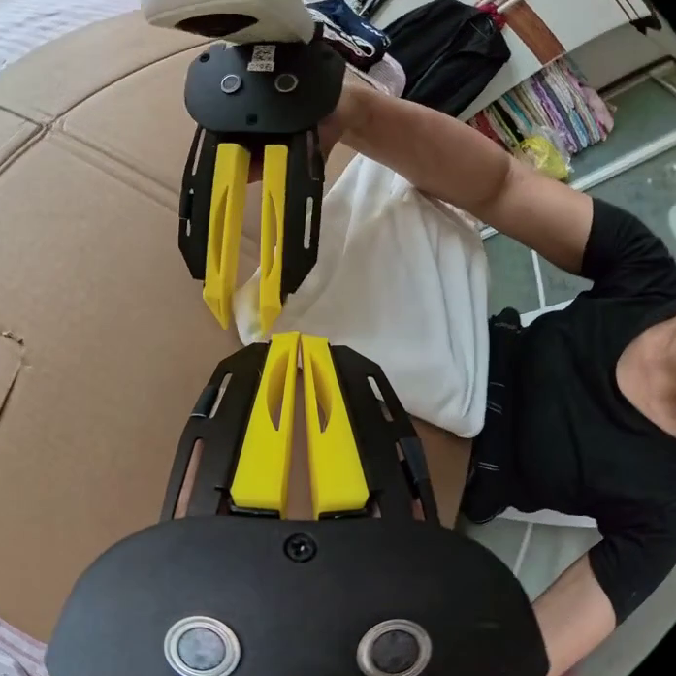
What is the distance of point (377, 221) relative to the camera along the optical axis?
1.456 ft

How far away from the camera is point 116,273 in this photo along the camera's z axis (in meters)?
0.237

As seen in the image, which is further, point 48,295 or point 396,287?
point 396,287

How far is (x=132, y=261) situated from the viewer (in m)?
0.250

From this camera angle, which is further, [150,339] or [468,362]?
[468,362]

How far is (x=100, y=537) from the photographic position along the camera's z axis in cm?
16.9

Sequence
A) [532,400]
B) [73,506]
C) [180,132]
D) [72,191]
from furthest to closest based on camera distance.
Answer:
[532,400] → [180,132] → [72,191] → [73,506]

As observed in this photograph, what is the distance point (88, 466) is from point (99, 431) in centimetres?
4.2

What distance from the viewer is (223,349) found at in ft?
0.973

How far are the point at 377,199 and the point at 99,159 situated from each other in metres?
0.471

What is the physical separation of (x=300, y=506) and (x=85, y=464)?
25.9cm

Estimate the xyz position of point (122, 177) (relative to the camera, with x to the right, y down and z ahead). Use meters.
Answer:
(-0.280, -0.221, 0.252)

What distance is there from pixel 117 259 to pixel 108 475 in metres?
0.244

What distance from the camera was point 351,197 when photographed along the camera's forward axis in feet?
1.510

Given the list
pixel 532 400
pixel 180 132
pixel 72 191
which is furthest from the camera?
pixel 532 400

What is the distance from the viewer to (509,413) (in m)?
0.580

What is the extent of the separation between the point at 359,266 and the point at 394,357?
14.0cm

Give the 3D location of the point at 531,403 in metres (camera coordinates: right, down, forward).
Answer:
(0.439, 0.143, 0.526)

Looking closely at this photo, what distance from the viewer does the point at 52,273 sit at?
19.0cm

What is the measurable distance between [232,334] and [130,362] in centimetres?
12.2

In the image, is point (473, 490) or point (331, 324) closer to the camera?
point (331, 324)

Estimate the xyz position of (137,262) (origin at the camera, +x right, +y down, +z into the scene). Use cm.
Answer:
(-23.0, -9.0, 25.3)

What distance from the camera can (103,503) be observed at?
182 millimetres
